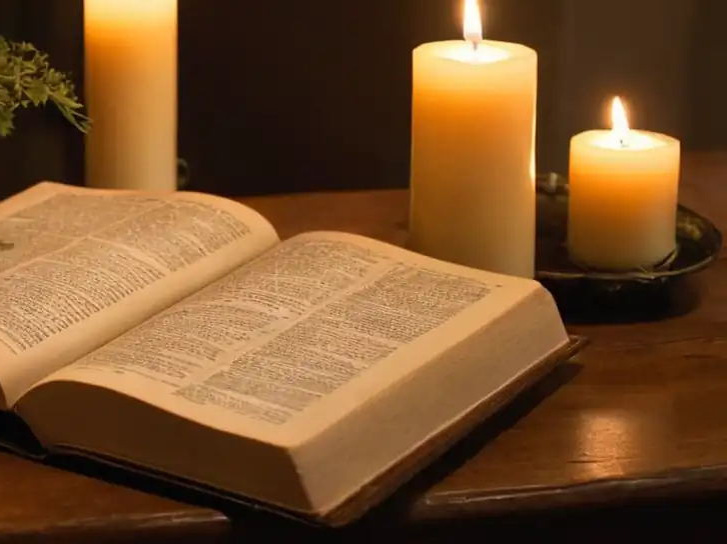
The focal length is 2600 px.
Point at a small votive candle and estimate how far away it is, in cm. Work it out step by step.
Location: (622, 196)
Edges: (617, 270), (620, 100)
Span in pixels = sqrt((620 - 617)^2 + (270 - 100)^2) = 170 px
True span ≈ 9.4 cm
Distance from the camera = focal length * true span / span in pixels = 2600 * 9.4 / 170 = 143.8 cm
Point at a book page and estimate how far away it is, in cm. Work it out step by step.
Location: (294, 336)
Edges: (48, 382), (533, 282)
Span in pixels = sqrt((533 - 48)^2 + (382 - 282)^2) = 495 px
True span ≈ 24.2 cm
Distance from the camera = focal length * true span / span in pixels = 2600 * 24.2 / 495 = 127.1 cm
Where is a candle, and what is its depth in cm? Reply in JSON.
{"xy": [475, 150], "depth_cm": 139.3}
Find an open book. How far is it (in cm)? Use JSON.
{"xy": [180, 337], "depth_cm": 126.2}
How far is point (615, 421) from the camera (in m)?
1.277
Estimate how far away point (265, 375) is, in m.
1.220
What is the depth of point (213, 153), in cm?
191.5
